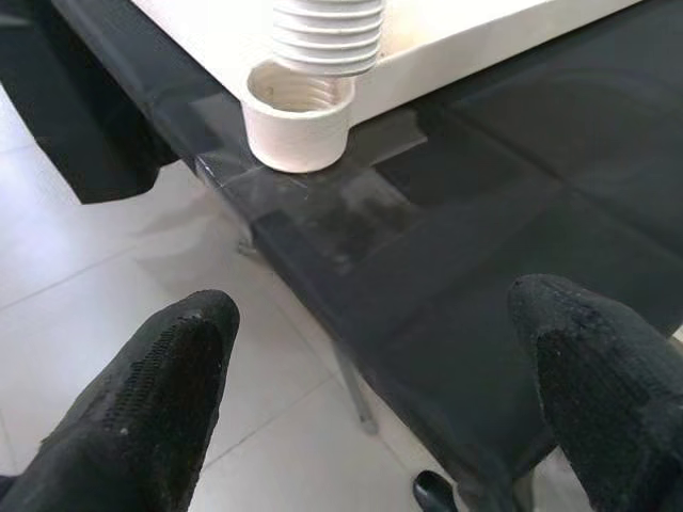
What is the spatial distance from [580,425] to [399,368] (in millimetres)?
101

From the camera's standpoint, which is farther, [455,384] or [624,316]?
[455,384]

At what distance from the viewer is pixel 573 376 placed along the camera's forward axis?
0.242 ft

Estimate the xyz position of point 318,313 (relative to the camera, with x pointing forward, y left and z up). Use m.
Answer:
(0.188, 0.013, -0.024)

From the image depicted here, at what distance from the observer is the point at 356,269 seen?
0.195m

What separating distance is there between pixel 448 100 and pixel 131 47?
0.761 ft

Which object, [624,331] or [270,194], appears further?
[270,194]

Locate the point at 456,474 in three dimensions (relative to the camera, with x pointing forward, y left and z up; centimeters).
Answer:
(16.1, -4.0, -8.1)

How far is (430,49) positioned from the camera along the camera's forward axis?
263mm

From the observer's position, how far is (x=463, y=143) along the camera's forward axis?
254mm

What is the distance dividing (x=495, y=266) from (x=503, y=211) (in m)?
0.037

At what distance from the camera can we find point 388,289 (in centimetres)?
18.9

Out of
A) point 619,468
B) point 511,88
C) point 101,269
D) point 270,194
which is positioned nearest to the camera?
point 619,468

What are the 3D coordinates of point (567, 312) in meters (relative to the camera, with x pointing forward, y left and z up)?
(0.080, -0.040, -0.010)

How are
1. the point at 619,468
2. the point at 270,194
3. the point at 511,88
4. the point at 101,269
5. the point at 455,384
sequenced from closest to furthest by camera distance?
the point at 619,468, the point at 455,384, the point at 270,194, the point at 511,88, the point at 101,269

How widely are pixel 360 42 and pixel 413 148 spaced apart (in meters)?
0.087

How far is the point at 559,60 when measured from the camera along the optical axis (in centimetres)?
32.2

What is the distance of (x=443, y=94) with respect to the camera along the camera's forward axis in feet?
0.936

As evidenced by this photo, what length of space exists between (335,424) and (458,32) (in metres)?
0.753

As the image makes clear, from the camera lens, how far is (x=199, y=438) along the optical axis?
0.078 meters

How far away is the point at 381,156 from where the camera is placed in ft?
0.798

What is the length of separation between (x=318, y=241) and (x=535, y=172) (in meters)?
0.132
